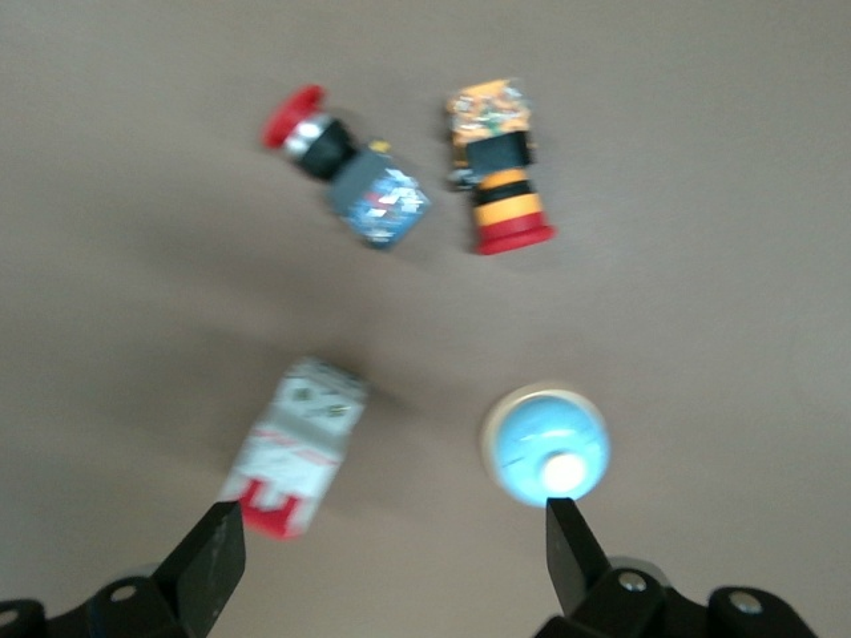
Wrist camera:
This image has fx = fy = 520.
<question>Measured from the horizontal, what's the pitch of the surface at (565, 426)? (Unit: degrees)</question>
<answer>34</answer>
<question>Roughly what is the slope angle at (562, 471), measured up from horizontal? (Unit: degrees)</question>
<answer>11</answer>
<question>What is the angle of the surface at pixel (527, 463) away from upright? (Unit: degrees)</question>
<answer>64</answer>
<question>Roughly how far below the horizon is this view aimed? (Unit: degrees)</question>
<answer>79</answer>
